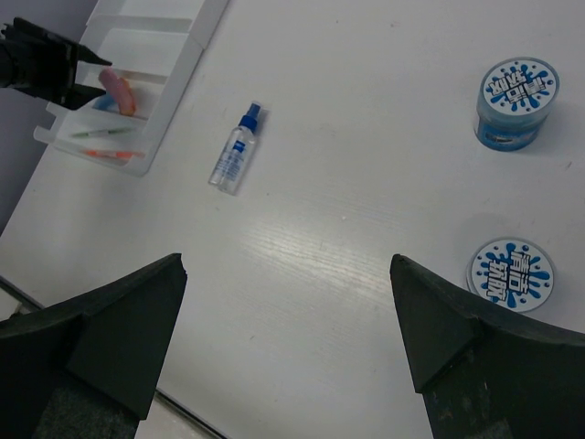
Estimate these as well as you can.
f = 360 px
The blue jar near x=518, y=91: how wide? -> Approx. 6.2 centimetres
